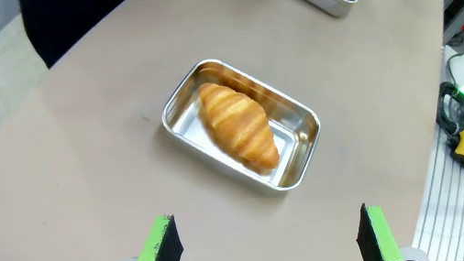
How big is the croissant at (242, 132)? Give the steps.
Real size: about 12.2 cm
Edges: (219, 85), (261, 168)
Apparent size = sqrt((261 - 219)^2 + (168 - 85)^2) = 93 px
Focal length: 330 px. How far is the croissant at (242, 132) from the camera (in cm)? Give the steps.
Depth = focal length * real size / apparent size = 330 * 12.2 / 93 = 43.3 cm
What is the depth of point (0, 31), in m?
1.315
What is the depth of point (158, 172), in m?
0.396
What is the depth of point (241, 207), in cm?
40.7
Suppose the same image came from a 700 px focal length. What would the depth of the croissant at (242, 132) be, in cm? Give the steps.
Depth = focal length * real size / apparent size = 700 * 12.2 / 93 = 91.8 cm
